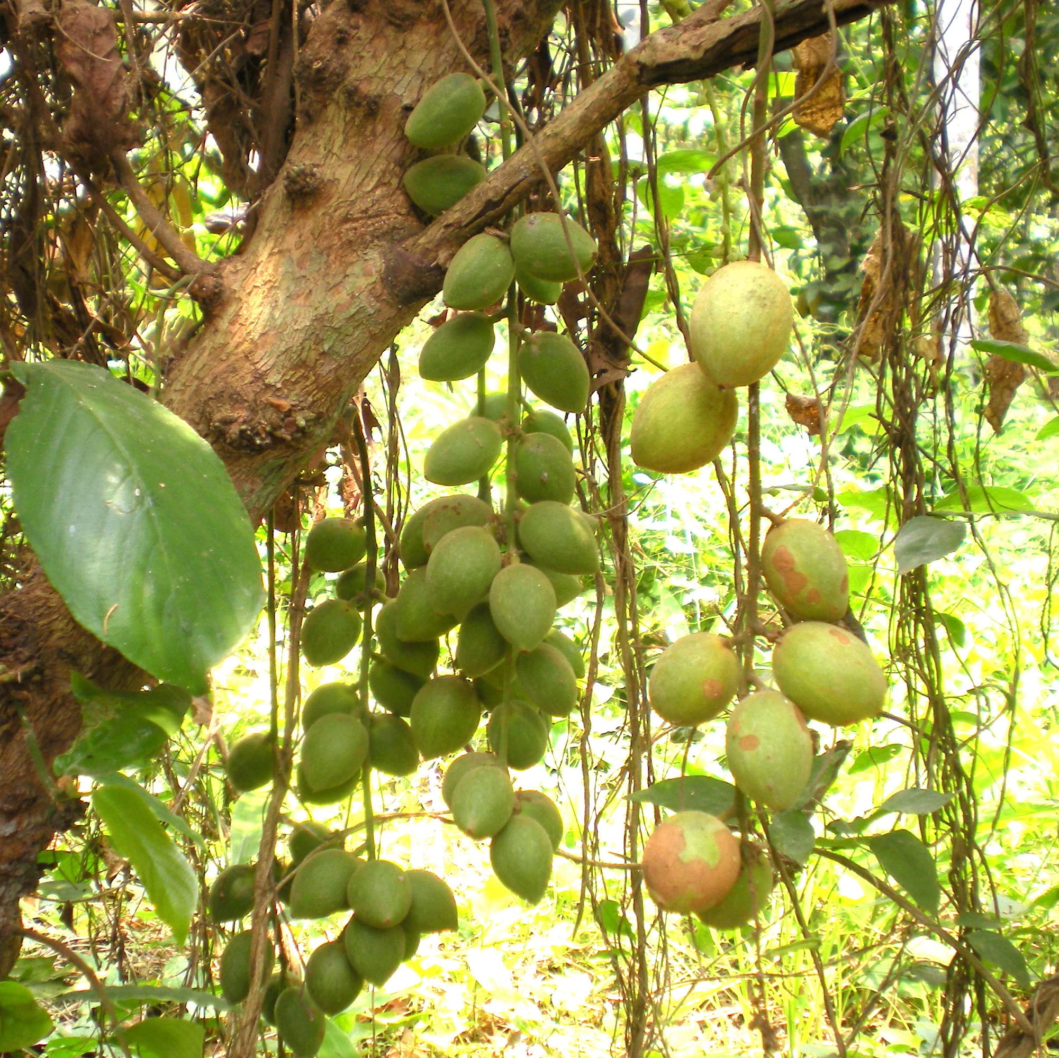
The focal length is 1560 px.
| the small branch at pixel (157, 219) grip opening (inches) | 0.3 |
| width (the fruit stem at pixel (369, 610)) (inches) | 0.1 |
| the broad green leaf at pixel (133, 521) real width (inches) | 2.5 |
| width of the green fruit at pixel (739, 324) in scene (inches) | 1.4 |
